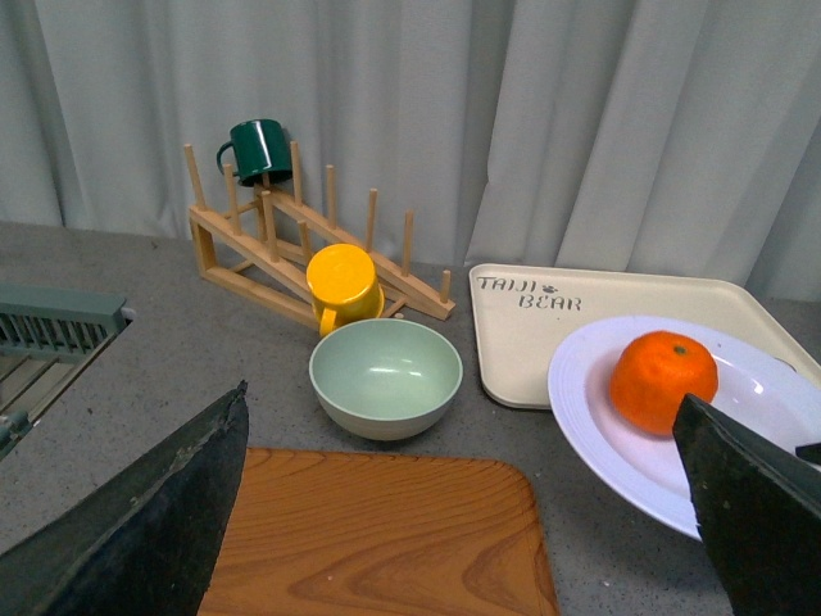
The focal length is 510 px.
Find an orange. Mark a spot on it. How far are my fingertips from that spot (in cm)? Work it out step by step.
Where the fingertips would meet: at (462, 409), depth ≈ 10.2 cm
Orange: at (662, 366), depth ≈ 40.3 cm
Ahead = object depth - fingertip depth = 40.3 - 10.2 = 30.1 cm
Right of the fingertips ≈ 18.9 cm
Down from the fingertips ≈ 2.1 cm
Distance = √(ahead² + right² + down²) = √(30.1² + 18.9² + 2.1²) = 35.6 cm
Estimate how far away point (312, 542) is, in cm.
36.2
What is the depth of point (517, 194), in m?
0.67
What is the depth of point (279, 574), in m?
0.34
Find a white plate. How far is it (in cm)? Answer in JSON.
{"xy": [762, 392], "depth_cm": 44.9}
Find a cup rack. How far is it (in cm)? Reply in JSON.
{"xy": [214, 223], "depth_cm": 60.6}
